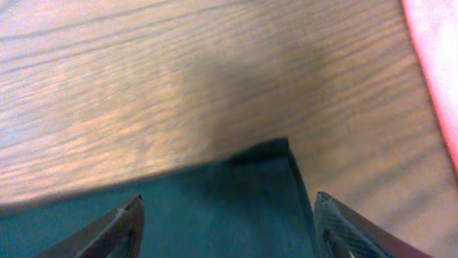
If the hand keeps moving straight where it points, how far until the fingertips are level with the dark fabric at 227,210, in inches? 1.7 inches
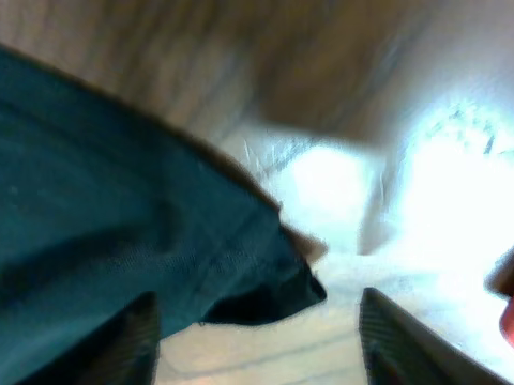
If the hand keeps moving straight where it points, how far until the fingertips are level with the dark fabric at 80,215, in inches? 0.9 inches
